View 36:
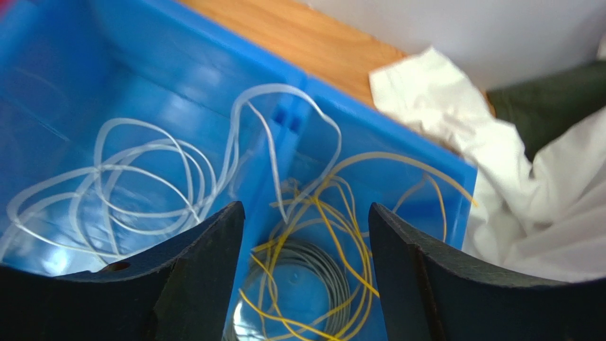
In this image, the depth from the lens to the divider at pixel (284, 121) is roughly 0.195 m.
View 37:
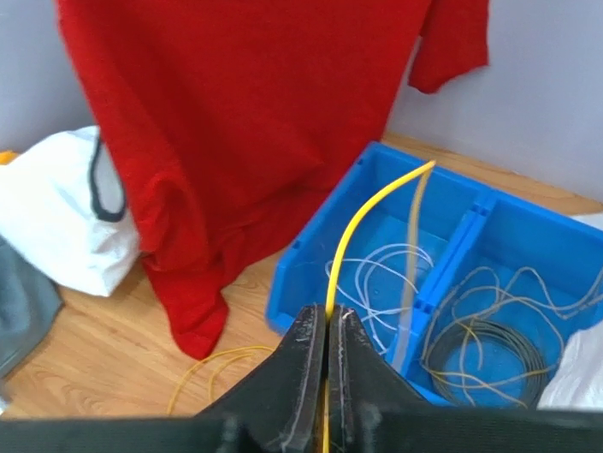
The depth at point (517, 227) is 0.605 m.
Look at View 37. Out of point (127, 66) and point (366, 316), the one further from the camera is point (366, 316).
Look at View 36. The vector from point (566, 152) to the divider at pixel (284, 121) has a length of 0.291 m.
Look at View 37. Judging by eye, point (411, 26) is 0.571 m from the camera.
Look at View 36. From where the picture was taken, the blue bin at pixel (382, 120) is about 0.220 m away.
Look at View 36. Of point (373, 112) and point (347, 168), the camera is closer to point (373, 112).
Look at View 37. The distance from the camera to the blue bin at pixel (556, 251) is 0.595 m.
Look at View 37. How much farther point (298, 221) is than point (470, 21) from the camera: 0.100 m.
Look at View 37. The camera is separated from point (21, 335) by 0.632 m.
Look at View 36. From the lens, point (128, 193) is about 0.248 m away.
